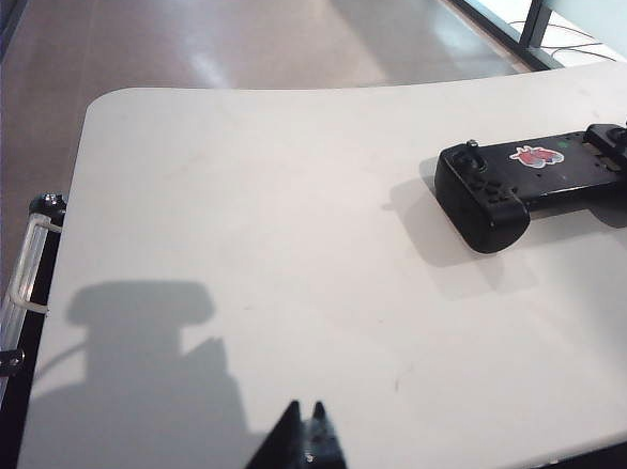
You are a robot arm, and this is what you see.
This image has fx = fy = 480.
Input: Exercise: find the lateral displacement from the fingertips to the reddish sticker.
[A] left 18 centimeters [B] right 18 centimeters
Output: B
Input: If the hand keeps moving straight where it points, how far until the fingertips are level with the reddish sticker?
[A] 74 centimeters [B] 37 centimeters
Output: B
